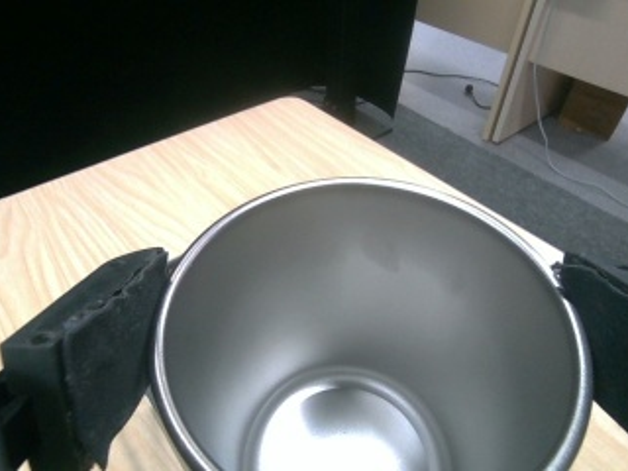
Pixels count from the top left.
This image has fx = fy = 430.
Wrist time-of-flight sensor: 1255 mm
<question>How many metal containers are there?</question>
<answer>Just one.</answer>
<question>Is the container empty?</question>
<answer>Yes, there is nothing inside it.</answer>
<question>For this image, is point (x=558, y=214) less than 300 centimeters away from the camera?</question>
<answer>Yes</answer>
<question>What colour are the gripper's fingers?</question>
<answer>The gripper's fingers are black.</answer>
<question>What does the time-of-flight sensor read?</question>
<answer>The time-of-flight sensor reads 1255 mm.</answer>
